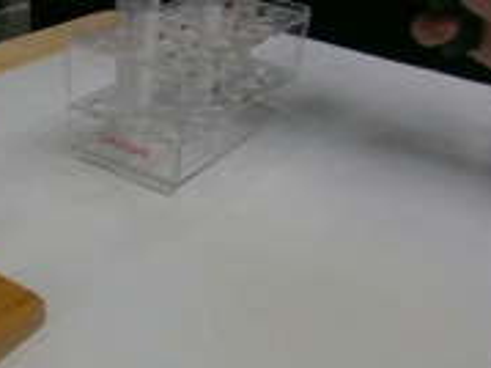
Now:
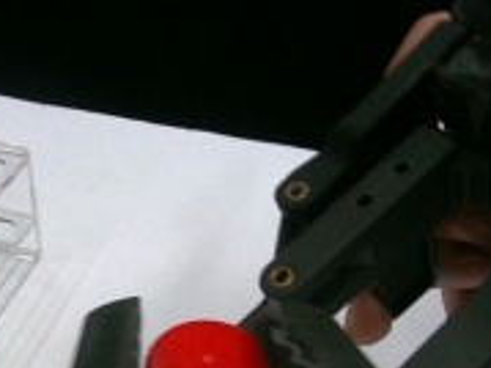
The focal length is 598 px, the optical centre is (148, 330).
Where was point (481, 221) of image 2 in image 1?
out of view
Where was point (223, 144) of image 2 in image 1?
[446, 81]
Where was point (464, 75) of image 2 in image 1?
out of view
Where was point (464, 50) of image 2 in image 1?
out of view
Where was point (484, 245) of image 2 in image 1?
out of view
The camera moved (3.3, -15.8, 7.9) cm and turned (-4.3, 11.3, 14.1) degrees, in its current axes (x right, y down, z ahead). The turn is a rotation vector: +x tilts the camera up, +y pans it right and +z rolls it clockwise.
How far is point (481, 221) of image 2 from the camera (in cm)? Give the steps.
Match in image 1: out of view, so can't triangulate
Depth ≈ 14.7 cm
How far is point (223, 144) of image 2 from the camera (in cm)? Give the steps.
Match in image 1: (446, 81)
Lens distortion: small
With the camera's turn undone = (446, 81) rotated by (4.3, -11.3, -14.1) degrees = (249, -5)
Disparity in y = -5 - 144 = -149 px
Pixels from centre = -5 - 330 = -335 px
Depth = (focal length × move down - pixels from centre × move ahead) / disparity = (598 × (-15.8) - (-335) × 7.9) / (-149) = (-9448.4 - (-2646.5)) / (-149) = -6801.9 / (-149) = 45.7 cm
